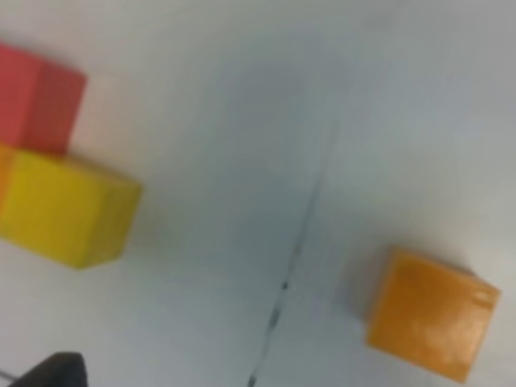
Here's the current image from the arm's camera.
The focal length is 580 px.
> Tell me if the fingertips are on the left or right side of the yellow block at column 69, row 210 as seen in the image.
Right
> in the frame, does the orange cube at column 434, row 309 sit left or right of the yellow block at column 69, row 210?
Right
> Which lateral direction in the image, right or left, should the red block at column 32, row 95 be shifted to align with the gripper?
Right
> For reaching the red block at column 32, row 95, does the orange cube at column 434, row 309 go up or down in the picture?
Up
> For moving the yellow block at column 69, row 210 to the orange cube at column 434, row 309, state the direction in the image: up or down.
Down
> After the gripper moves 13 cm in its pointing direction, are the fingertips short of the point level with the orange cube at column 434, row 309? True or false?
False
